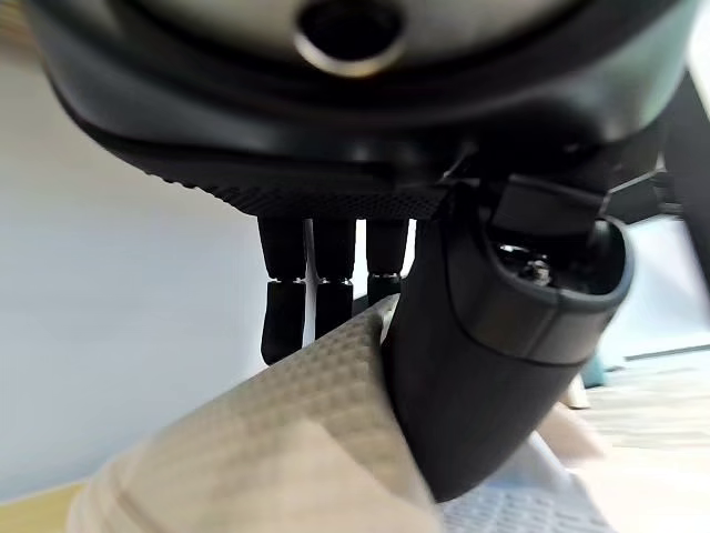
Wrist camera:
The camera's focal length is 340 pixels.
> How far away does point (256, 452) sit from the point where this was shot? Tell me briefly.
Roughly 0.076 metres.
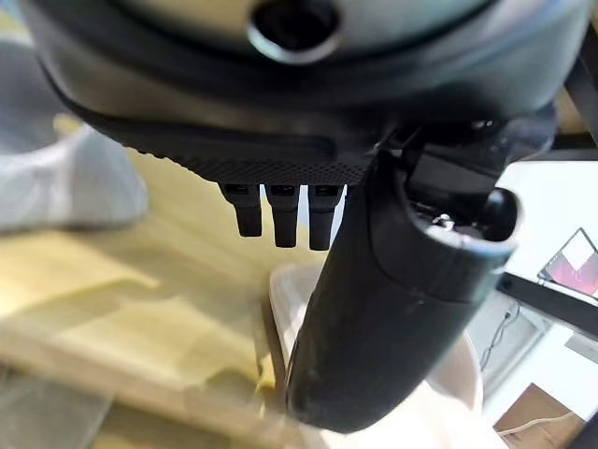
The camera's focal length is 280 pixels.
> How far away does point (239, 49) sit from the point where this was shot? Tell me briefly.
Roughly 0.041 metres.
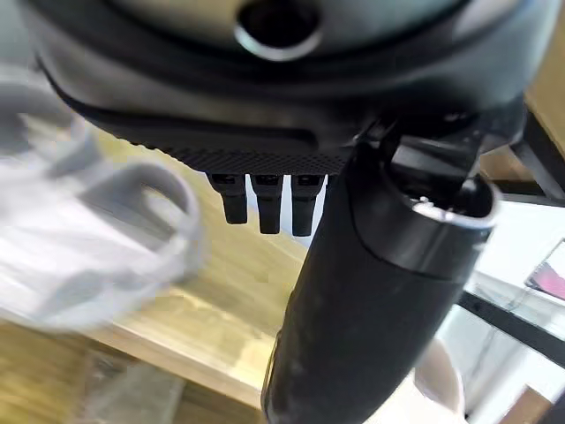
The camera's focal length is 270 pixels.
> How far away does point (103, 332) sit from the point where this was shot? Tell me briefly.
Roughly 0.133 metres.
